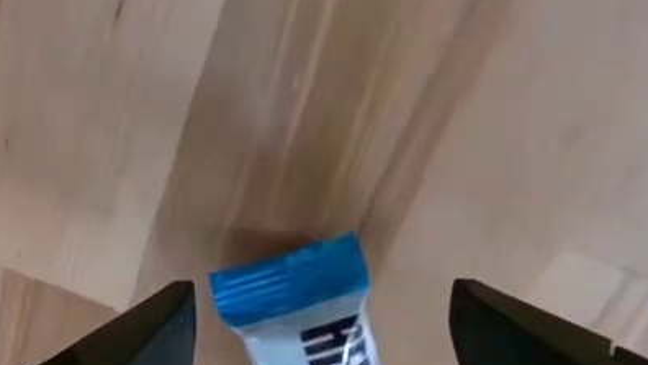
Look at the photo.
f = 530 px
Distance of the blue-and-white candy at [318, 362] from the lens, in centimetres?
11.5 cm
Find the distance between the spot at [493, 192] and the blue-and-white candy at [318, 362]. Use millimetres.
54 mm
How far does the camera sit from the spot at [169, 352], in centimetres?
8.2 cm
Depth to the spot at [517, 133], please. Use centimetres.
11.7 cm
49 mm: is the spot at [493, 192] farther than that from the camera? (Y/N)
Y
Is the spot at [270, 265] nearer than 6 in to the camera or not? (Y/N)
Y
